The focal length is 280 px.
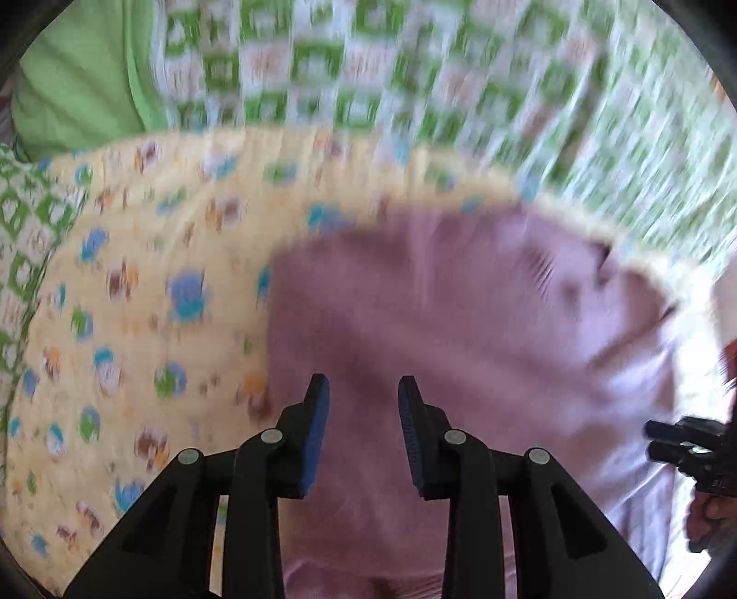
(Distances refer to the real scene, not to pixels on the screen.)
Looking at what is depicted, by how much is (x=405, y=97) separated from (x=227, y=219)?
19.3cm

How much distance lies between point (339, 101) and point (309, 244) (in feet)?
0.505

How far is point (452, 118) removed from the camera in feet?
0.731

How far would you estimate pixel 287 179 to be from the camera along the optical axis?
197mm

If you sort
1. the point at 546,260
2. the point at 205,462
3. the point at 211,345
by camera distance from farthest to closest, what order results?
1. the point at 546,260
2. the point at 211,345
3. the point at 205,462

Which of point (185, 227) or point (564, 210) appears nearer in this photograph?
point (185, 227)

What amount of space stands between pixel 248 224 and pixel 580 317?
296 mm

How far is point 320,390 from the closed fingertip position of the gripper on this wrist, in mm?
34

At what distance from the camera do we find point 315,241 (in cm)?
18.3

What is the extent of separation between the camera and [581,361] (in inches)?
7.47

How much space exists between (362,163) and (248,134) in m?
0.111

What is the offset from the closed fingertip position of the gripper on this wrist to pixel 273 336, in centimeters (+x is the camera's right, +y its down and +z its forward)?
(-5.6, -1.8, 3.4)

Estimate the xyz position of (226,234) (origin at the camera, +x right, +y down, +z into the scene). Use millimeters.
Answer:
(-98, -52, 176)

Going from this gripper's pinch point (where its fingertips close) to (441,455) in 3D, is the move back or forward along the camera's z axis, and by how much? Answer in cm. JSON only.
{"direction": "back", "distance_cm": 5.9}

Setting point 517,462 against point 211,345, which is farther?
point 211,345

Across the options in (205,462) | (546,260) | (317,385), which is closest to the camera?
(205,462)

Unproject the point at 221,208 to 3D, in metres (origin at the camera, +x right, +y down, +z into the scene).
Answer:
(-0.108, -0.075, 0.182)

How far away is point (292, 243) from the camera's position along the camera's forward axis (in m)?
0.181

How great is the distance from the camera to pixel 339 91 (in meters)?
0.200

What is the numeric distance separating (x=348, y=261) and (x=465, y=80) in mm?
207

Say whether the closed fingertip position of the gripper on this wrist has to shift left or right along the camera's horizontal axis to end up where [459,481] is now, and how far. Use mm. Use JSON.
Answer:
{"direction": "right", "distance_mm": 24}

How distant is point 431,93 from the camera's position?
20.2cm

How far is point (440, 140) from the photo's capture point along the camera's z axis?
0.811ft

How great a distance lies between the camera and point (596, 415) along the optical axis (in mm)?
162

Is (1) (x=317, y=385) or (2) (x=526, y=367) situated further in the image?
(2) (x=526, y=367)

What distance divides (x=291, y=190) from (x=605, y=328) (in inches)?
13.03

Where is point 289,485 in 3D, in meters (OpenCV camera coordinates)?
(-0.020, 0.047, 0.062)
